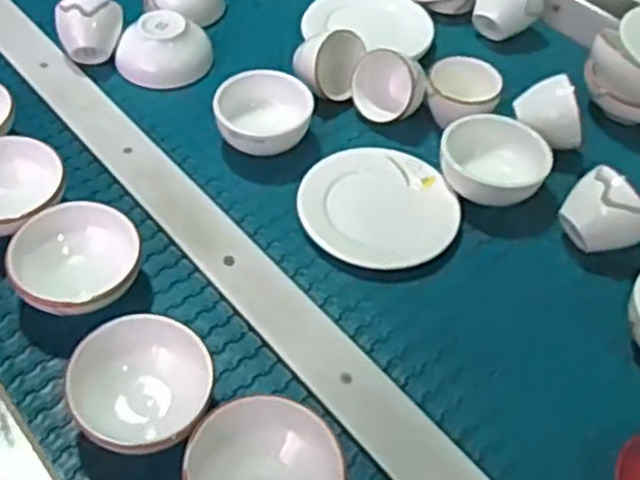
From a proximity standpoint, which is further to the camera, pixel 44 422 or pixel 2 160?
pixel 2 160

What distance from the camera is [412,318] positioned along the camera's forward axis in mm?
690

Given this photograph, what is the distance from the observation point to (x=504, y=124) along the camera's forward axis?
78.2 centimetres

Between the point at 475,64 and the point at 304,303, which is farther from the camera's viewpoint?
the point at 475,64

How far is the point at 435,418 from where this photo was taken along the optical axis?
2.094 feet

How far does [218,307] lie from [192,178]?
0.498 feet

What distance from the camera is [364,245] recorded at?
2.406 feet

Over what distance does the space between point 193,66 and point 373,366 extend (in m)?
0.411

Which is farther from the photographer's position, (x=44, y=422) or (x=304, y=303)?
(x=304, y=303)

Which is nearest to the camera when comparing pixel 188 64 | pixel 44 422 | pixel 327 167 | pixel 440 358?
pixel 44 422

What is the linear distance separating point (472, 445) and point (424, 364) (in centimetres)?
7.4

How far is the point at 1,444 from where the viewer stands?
0.553 meters

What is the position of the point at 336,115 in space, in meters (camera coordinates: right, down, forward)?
(0.016, -0.134, 0.848)

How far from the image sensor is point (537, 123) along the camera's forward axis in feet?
2.642

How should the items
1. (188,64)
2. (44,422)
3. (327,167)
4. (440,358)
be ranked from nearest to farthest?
(44,422) < (440,358) < (327,167) < (188,64)

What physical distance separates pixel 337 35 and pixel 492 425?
41.3cm

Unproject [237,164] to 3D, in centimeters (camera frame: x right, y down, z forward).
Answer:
(-8.5, -7.7, 79.2)

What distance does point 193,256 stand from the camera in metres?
0.711

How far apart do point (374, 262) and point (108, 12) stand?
405mm

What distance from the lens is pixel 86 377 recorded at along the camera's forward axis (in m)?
0.579

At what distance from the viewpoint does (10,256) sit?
0.635m

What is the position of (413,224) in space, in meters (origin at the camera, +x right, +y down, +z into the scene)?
(0.085, -0.015, 0.745)

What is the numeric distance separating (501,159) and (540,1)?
0.821 feet
